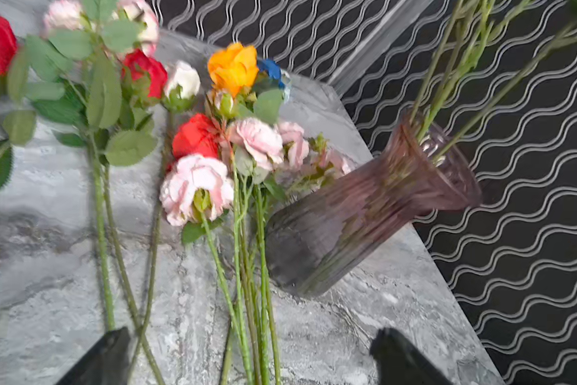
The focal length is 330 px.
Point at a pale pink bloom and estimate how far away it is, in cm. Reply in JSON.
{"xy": [198, 171], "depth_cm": 33.3}
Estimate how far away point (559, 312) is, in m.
0.538
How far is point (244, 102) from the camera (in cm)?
42.9
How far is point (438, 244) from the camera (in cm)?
68.7
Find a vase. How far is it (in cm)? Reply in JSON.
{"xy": [326, 231], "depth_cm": 33.4}
